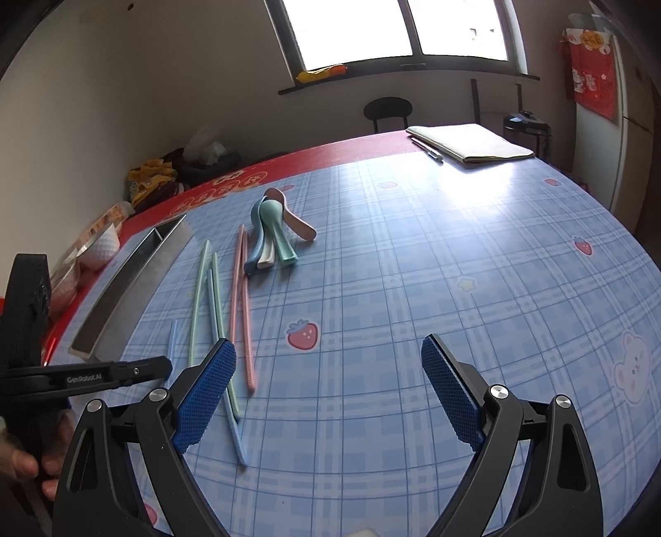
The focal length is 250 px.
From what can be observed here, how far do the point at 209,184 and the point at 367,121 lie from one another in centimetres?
92.1

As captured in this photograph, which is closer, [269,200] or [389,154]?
[269,200]

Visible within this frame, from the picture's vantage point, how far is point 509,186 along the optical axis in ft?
0.884

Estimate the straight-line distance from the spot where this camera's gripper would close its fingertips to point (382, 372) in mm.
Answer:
49

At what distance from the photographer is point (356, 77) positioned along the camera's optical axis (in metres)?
0.999

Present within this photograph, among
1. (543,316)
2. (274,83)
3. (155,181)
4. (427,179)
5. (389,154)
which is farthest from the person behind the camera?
(274,83)

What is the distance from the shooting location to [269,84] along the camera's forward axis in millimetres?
1027

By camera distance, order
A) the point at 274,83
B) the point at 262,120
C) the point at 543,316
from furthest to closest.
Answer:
1. the point at 262,120
2. the point at 274,83
3. the point at 543,316

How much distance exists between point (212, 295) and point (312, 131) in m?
1.228

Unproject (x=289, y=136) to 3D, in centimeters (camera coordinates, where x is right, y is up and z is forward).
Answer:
(-19.4, 73.7, 121.7)

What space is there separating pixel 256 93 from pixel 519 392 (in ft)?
4.832

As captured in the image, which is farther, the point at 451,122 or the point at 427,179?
the point at 451,122

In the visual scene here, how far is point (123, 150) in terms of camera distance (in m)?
0.868

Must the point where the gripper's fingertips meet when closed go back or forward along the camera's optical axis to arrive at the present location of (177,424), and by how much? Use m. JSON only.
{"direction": "back", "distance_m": 0.069}

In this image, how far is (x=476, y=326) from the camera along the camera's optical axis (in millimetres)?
153

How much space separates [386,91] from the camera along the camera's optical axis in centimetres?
103.8

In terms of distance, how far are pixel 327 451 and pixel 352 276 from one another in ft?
0.475

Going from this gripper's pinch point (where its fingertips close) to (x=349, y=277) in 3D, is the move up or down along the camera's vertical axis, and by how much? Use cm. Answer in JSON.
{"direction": "up", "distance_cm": 3.4}

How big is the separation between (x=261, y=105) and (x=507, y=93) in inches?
55.62

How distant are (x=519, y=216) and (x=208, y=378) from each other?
314mm

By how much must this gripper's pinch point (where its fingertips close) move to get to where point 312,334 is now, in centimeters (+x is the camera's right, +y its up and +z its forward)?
(-1.1, -0.9, 5.9)

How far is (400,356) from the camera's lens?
0.156m

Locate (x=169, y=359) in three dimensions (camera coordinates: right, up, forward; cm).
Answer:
(-13.9, -7.5, 18.6)

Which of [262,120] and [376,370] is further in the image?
[262,120]

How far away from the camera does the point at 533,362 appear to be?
117 mm

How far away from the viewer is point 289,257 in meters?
0.250

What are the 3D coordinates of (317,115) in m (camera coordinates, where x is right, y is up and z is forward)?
(-0.042, 0.825, 1.140)
